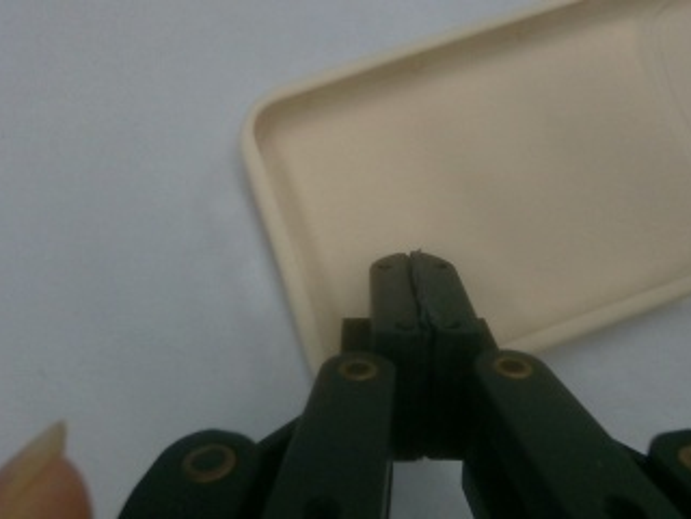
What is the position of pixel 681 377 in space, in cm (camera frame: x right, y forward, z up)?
(6.8, 9.2, -2.4)

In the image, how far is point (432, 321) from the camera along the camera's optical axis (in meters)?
0.08

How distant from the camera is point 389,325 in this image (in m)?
0.08

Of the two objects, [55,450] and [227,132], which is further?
[227,132]

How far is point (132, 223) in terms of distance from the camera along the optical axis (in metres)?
0.13

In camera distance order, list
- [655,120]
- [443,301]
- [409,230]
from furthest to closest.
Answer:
1. [655,120]
2. [409,230]
3. [443,301]

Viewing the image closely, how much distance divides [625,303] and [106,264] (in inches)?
4.87

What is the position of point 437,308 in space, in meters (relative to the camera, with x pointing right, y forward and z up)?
(0.016, 0.079, -0.008)

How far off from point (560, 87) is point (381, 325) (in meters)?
0.09

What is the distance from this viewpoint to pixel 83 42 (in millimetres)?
140

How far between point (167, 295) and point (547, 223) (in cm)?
9.4

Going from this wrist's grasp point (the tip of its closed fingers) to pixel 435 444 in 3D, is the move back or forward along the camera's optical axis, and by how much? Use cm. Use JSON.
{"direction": "back", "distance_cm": 3.7}

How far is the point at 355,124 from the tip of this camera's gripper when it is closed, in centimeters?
4.1

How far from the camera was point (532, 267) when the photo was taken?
98mm

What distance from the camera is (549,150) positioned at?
10.7cm

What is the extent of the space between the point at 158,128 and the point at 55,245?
0.04 metres

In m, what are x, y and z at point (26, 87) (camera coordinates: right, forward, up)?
(-0.091, 0.137, 0.049)

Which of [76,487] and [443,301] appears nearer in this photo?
[443,301]

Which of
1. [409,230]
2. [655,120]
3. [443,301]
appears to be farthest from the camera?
[655,120]

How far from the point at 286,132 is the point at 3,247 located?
8.1cm

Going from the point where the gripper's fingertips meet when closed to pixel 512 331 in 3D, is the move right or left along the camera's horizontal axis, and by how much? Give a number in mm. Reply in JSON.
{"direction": "right", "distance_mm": 21}

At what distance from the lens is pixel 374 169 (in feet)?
0.36

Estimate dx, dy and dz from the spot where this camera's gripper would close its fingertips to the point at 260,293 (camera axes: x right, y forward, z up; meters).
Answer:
(-0.034, 0.002, -0.002)

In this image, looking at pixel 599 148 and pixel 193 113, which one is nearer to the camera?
pixel 599 148

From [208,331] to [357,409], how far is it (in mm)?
70

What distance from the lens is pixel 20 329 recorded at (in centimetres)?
12.1

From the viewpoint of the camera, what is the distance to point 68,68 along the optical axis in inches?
5.45
